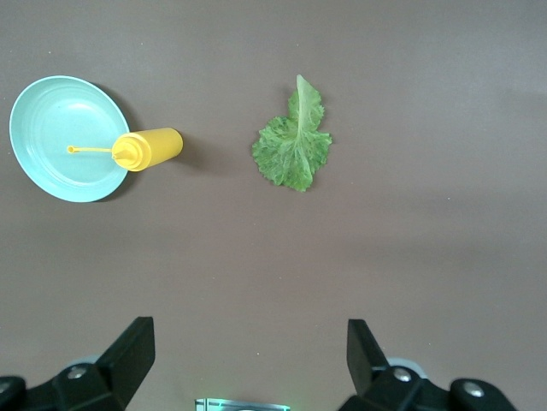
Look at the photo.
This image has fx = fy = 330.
Let me know the depth of the spot at pixel (192, 204). Give it in millimetres. Just the number.
569
the spot at pixel (239, 80) vs the spot at pixel (312, 378), which is further away
spot at pixel (312, 378)
Give me the range from the camera to the spot at pixel (334, 341). Give it in millimetres. Just the number.
628
distance camera the spot at pixel (421, 101)
Give it in millimetres. Just the number.
505
In three-dimensional space, how far apart are the spot at pixel (272, 319) and the spot at pixel (334, 341) in millimetres? Just the number.
127
